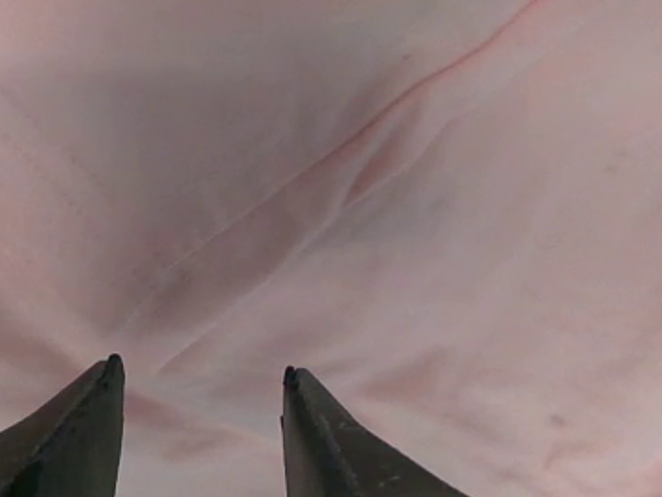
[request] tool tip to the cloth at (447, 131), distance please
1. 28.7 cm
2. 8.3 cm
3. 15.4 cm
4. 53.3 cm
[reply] 2. 8.3 cm
